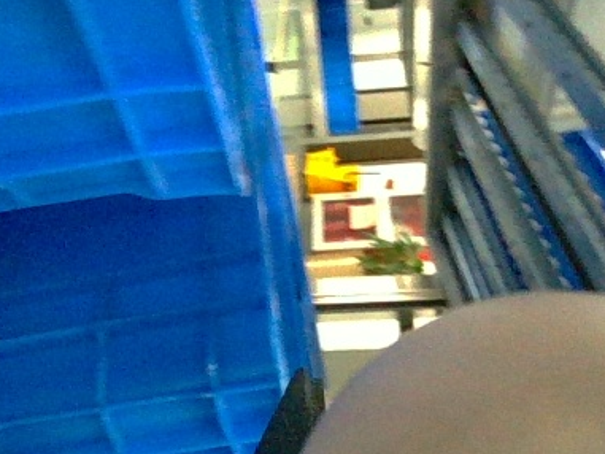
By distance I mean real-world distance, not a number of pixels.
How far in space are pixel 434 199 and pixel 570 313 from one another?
4.066ft

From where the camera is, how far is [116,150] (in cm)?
19.6

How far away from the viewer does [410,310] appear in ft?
4.29

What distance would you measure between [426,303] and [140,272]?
1056 millimetres

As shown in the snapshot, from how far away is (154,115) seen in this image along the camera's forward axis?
0.628 ft

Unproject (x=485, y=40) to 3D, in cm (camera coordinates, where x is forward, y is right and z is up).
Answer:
(95.7, 27.1, 27.6)

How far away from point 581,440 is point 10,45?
0.526ft

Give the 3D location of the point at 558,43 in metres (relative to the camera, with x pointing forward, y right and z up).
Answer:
(0.707, 0.280, 0.201)

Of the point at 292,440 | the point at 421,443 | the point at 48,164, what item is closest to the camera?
the point at 421,443

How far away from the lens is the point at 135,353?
0.893 ft

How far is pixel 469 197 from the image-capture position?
115.9cm

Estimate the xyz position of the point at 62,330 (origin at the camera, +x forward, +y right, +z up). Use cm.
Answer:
(27.9, -10.4, -4.6)

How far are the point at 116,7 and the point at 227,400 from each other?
16.4 centimetres

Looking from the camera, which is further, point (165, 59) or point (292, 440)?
point (165, 59)

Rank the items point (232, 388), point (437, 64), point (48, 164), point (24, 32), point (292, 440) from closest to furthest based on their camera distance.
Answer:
point (292, 440), point (24, 32), point (48, 164), point (232, 388), point (437, 64)

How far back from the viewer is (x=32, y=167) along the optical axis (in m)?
0.20

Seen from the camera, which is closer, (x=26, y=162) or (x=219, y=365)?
(x=26, y=162)

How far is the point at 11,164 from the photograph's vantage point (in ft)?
0.65

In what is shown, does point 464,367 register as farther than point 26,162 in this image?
No

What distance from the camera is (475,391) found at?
7.1 cm

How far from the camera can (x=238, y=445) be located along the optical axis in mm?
278

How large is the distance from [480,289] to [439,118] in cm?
32.1
